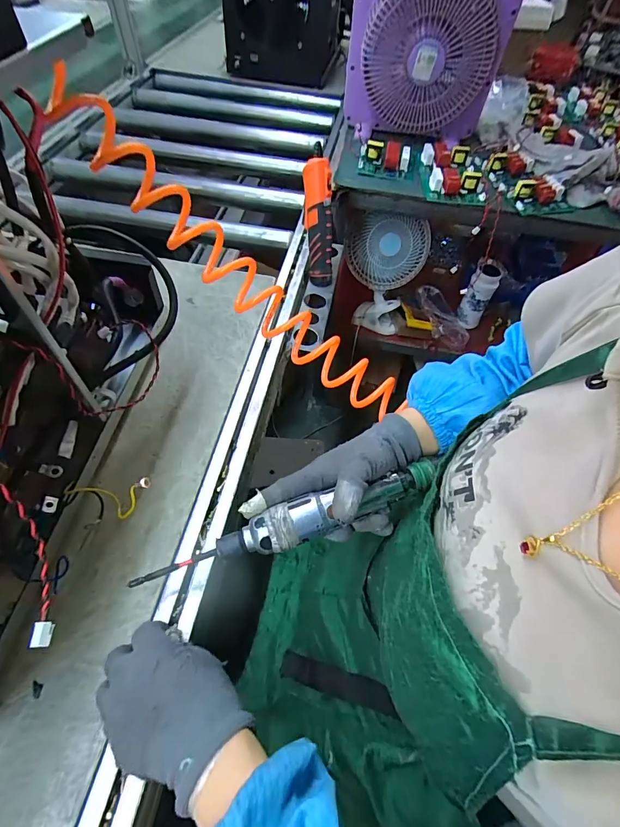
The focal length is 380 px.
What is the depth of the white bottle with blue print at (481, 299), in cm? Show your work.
Edge pixels: (495, 262), (462, 325)
True size across the view ≈ 20.6 cm
Size in pixels = √((495 − 462)² + (325 − 262)²) = 71 px
Distance from the camera = focal length × true size / size in pixels = 380 × 20.6 / 71 = 110.3 cm
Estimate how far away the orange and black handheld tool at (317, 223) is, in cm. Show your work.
Edge pixels: (316, 142), (320, 287)
True size across the view ≈ 24.7 cm
Size in pixels = √((320 − 316)² + (287 − 142)²) = 145 px
Distance from the camera = focal length × true size / size in pixels = 380 × 24.7 / 145 = 64.7 cm
